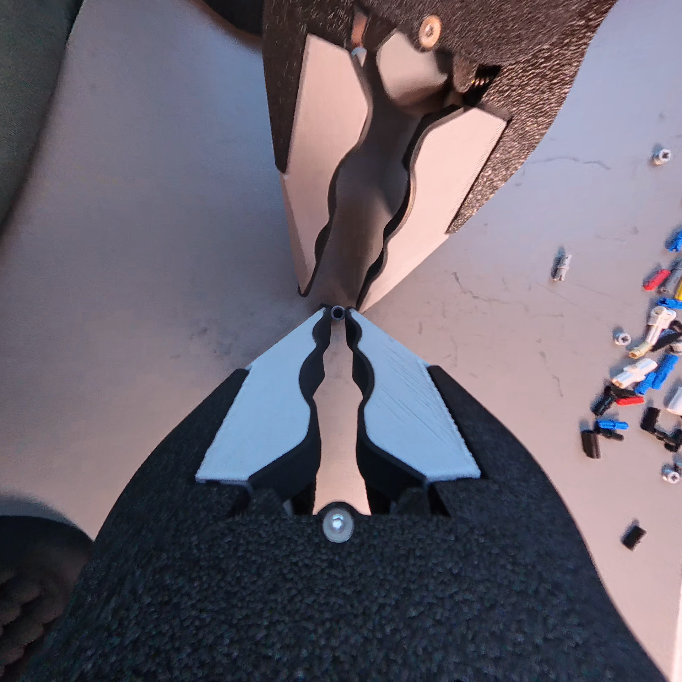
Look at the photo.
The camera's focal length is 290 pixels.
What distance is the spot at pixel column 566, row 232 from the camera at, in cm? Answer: The spot at pixel column 566, row 232 sits about 17.8 cm away.
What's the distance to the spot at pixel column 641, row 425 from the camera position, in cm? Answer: About 18.4 cm.
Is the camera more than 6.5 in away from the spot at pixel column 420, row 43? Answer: No
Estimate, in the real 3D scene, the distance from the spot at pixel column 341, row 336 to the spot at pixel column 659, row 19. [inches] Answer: Just about 10.8 in.
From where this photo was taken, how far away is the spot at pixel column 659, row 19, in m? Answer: Roughly 0.174 m.
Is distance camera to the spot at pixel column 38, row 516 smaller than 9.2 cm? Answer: No
